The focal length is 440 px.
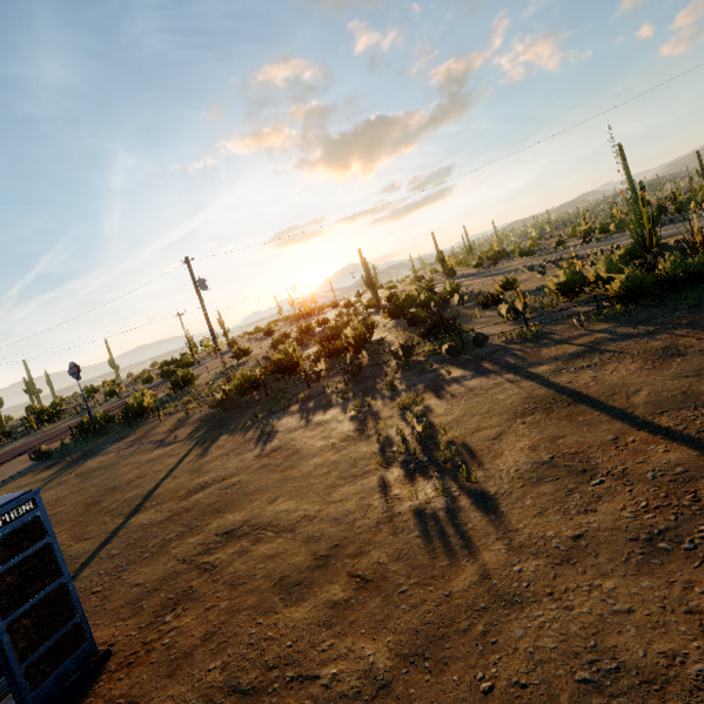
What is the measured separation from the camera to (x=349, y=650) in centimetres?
543

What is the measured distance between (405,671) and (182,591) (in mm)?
4661

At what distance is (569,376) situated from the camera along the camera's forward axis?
39.0ft

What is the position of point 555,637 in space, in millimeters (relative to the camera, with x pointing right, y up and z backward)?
(2056, -2856, -4645)

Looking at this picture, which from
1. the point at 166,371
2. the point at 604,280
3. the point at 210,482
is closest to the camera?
the point at 210,482

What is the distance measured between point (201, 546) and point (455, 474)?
532 centimetres

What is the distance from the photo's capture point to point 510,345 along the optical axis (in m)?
17.5

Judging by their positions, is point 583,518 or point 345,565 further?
point 345,565

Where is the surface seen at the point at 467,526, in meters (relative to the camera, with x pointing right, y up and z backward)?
(1.78, -2.67, -6.97)

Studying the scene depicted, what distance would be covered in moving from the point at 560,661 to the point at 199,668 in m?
4.37

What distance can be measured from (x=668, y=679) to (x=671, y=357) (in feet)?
29.8

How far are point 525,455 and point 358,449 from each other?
4.54 m

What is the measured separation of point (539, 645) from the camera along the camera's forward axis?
182 inches

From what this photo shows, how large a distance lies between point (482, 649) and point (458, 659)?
278 millimetres

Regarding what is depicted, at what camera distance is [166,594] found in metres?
8.02

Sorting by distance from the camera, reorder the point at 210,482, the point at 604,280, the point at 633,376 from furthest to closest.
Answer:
the point at 604,280 > the point at 210,482 > the point at 633,376

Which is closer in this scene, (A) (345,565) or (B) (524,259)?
(A) (345,565)

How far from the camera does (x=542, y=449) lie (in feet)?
27.8

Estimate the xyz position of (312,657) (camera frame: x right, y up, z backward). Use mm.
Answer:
(-467, -3596, -5515)

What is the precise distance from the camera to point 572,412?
382 inches

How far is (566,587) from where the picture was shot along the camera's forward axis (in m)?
5.20

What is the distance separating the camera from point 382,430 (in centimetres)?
1252

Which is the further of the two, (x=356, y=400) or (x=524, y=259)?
(x=524, y=259)
